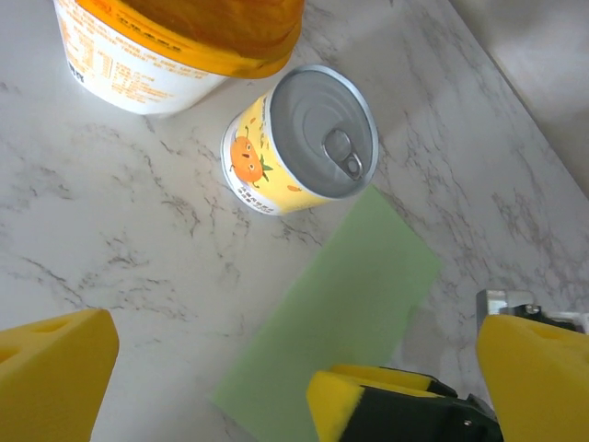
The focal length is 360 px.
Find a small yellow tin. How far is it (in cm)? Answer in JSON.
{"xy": [299, 138], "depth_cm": 18.4}
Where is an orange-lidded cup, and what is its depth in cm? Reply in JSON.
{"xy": [175, 41], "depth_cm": 11.4}
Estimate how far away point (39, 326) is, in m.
0.08
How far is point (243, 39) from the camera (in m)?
0.13
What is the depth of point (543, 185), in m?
0.48
